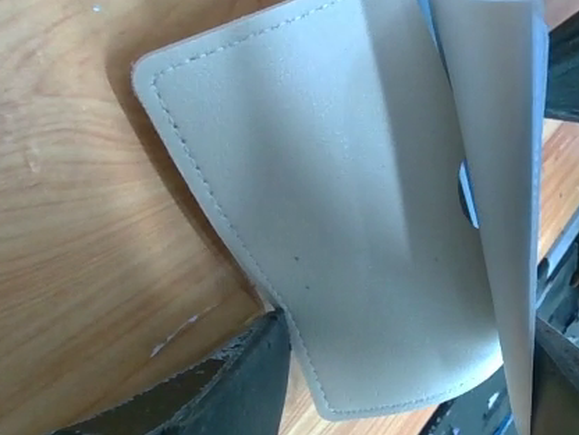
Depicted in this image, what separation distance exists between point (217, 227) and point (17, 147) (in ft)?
0.133

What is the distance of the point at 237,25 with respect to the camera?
11.9cm

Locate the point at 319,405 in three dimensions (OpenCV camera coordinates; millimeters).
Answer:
(8, 50, 158)

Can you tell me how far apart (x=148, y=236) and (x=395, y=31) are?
66mm

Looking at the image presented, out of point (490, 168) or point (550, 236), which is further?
point (550, 236)

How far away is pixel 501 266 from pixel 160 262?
6.8 centimetres

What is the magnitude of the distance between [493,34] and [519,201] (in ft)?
0.099

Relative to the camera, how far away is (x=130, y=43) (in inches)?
4.41

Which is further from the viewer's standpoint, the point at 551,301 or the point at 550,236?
the point at 551,301

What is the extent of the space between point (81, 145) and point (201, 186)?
24 mm

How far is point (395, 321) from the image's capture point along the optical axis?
0.146 m

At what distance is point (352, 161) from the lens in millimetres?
133

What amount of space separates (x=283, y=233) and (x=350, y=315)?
0.027 meters

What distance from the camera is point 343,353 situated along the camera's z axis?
0.150 meters

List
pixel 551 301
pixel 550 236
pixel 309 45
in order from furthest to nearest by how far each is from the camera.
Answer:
1. pixel 551 301
2. pixel 550 236
3. pixel 309 45

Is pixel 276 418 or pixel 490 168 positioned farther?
pixel 276 418

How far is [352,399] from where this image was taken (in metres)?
0.156

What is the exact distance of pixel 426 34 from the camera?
0.129 metres

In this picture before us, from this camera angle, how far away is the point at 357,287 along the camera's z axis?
0.143 metres

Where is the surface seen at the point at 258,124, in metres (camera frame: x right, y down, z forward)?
(-0.006, -0.019, 0.126)

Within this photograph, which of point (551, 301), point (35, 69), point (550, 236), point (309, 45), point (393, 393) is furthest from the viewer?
point (551, 301)

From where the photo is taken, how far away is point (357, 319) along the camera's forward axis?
0.146 m

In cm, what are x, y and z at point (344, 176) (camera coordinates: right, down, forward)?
(1.2, -0.9, 13.4)
